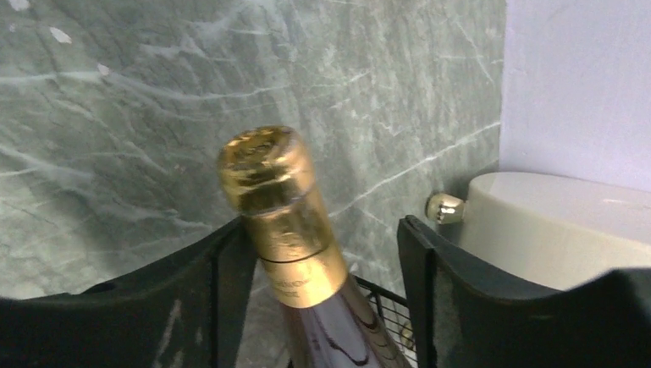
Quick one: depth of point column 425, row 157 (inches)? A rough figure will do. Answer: 11 in.
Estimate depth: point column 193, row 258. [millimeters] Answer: 98 mm.
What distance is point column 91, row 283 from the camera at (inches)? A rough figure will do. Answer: 5 in.
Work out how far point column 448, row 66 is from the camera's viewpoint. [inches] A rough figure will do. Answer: 11 in.
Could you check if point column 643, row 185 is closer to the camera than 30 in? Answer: Yes.
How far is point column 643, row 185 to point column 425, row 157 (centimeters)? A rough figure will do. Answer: 23 cm.
